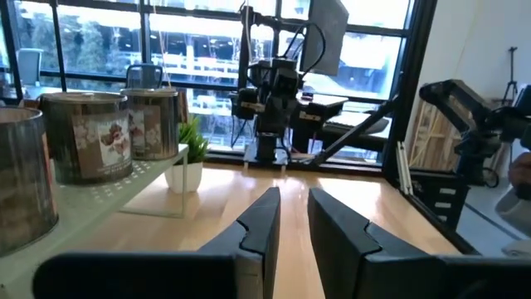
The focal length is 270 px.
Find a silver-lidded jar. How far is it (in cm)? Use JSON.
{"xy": [153, 103], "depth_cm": 35.6}
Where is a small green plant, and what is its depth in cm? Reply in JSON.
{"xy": [191, 137], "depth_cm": 55.6}
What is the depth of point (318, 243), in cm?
8.8
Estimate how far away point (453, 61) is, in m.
2.783
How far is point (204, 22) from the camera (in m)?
3.214
